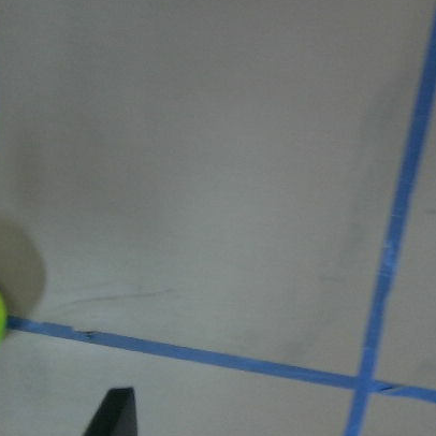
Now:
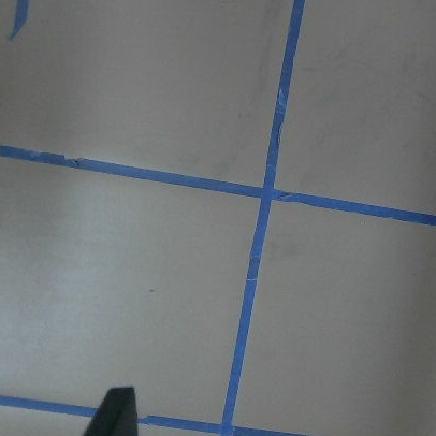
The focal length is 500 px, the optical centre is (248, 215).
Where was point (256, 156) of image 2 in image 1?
[346, 335]
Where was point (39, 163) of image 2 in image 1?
[45, 338]
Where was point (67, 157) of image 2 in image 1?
[80, 331]
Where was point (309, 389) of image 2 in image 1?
out of view
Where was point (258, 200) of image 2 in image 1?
[350, 392]
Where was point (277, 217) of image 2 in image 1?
[378, 414]
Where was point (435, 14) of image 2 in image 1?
out of view
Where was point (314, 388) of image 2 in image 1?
out of view
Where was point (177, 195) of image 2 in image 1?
[232, 382]
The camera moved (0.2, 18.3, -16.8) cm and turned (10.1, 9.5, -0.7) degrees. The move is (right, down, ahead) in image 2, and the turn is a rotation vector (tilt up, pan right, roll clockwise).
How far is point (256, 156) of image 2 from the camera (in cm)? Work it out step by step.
In image 1: (346, 335)
Lens distortion: small
Corrected for the turn = (346, 335) rotated by (-10.1, -9.5, 0.7) degrees = (263, 431)
Shift in y = 431 - 156 = 275 px
Pixels from centre = 431 - 215 = 216 px
Depth = (focal length · move down - pixels from centre · move ahead) / shift = (500 · 18.3 - 216 · (-16.8)) / 275 = (9150 - (-3628.8)) / 275 = 12778.8 / 275 = 46.5 cm
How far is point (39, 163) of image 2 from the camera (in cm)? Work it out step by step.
In image 1: (45, 338)
Lens distortion: small
Corrected for the turn = (45, 338) rotated by (-10.1, -9.5, 0.7) degrees = (-80, 450)
Shift in y = 450 - 163 = 287 px
Pixels from centre = 450 - 215 = 235 px
Depth = (focal length · move down - pixels from centre · move ahead) / shift = (500 · 18.3 - 235 · (-16.8)) / 287 = (9150 - (-3948)) / 287 = 13098 / 287 = 45.6 cm
